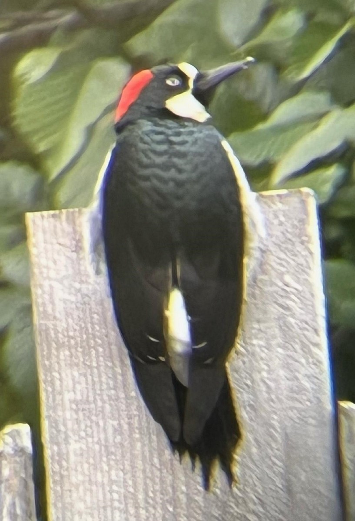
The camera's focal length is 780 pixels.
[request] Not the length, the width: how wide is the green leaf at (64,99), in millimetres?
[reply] Something like 52 mm.
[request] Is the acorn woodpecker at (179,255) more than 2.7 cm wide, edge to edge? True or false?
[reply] True.
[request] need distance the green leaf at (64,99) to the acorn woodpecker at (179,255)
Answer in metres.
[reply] The distance is about 0.133 m.
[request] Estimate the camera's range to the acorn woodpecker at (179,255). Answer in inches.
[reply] Around 13.9 in.
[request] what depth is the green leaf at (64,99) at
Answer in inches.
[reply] 17.0 in, roughly.
